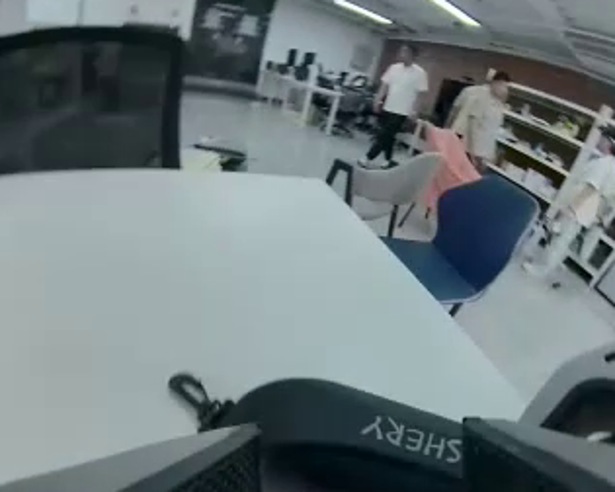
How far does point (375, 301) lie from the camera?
0.942ft

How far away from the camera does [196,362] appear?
0.194 m

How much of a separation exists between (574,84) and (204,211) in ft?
16.332

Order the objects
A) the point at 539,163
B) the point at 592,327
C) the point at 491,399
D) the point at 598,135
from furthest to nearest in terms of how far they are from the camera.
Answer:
the point at 539,163, the point at 598,135, the point at 592,327, the point at 491,399

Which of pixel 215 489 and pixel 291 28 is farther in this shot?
pixel 291 28

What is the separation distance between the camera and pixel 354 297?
28.6cm

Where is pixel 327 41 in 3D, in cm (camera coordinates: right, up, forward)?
(24.7, 392.9, 518.1)

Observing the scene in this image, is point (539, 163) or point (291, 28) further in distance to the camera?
point (291, 28)

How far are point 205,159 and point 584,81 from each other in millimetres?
4704

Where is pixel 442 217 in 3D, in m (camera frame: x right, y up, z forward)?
(0.582, 0.134, 1.202)

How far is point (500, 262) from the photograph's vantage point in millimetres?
876

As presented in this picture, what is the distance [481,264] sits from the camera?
3.175ft

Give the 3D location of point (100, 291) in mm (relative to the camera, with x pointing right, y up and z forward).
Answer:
(-174, -34, 227)

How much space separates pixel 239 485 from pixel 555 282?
3398 mm

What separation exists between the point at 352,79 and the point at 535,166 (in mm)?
3603

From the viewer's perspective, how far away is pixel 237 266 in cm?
29.3

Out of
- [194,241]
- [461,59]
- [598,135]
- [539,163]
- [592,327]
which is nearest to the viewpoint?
[194,241]

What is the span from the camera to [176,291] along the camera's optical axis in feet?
0.811

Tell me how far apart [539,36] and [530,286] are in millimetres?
3835

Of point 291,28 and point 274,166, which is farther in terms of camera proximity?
point 291,28

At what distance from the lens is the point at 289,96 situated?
5408mm

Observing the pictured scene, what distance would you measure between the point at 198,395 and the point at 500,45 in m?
5.912

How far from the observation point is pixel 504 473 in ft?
0.160
